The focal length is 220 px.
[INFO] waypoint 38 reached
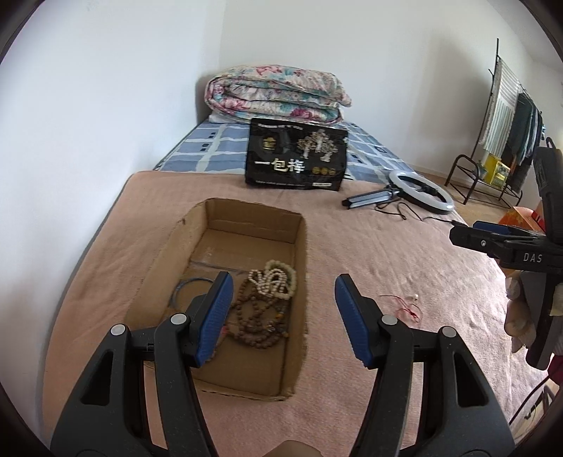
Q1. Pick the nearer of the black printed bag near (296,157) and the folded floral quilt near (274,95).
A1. the black printed bag

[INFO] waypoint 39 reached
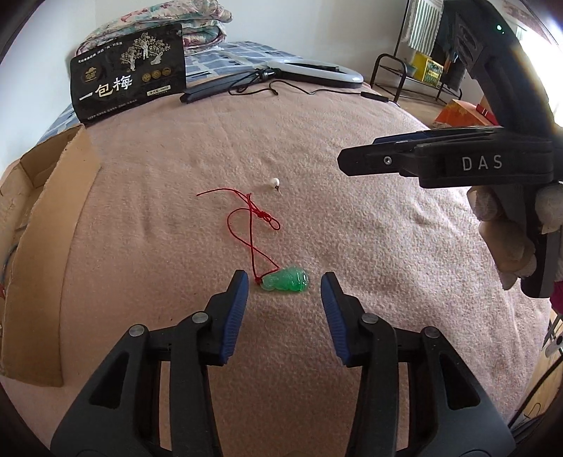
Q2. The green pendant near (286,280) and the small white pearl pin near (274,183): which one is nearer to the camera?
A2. the green pendant

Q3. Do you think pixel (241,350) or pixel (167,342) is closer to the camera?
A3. pixel (167,342)

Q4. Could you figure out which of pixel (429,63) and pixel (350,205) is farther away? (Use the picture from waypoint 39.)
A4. pixel (429,63)

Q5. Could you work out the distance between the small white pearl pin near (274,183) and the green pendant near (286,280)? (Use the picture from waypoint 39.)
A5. 8.9 cm

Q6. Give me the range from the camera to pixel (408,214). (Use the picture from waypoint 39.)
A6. 18.6 cm

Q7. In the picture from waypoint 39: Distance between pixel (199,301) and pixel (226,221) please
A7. 6.4 cm

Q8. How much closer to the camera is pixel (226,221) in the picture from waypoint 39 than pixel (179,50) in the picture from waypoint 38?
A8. 38.0 cm

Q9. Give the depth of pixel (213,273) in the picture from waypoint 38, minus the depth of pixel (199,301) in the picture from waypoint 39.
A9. 16.6 cm

